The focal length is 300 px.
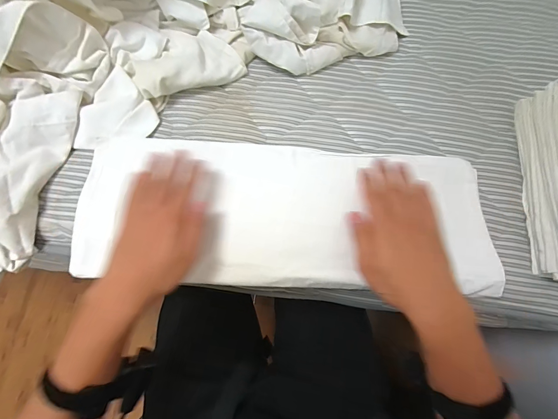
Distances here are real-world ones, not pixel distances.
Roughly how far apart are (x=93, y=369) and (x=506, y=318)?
0.58 m

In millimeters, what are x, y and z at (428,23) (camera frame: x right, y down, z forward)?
(277, -344, 558)

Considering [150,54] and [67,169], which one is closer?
[67,169]

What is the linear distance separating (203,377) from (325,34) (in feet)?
2.06

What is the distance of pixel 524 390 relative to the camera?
725mm

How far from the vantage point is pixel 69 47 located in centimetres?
45.0

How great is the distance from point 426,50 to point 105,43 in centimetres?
53.4

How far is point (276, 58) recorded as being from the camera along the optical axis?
19.52 inches

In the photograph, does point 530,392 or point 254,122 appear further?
point 530,392

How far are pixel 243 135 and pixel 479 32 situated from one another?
1.545 feet

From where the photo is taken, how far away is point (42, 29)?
1.410 ft

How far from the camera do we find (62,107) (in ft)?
1.46

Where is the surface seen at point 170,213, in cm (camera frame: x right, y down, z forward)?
(-12.6, 0.4, 35.4)

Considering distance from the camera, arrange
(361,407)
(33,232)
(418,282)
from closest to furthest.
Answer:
(418,282), (33,232), (361,407)

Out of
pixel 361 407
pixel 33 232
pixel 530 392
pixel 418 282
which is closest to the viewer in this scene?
pixel 418 282

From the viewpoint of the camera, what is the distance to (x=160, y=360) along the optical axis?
543mm

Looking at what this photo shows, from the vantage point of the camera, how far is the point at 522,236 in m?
0.43

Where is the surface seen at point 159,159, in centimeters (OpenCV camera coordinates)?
(-15.4, -6.4, 39.5)

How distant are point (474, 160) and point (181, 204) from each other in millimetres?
439

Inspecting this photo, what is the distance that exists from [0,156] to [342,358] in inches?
24.09

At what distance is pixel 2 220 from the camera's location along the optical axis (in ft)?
1.29

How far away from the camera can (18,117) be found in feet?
1.43
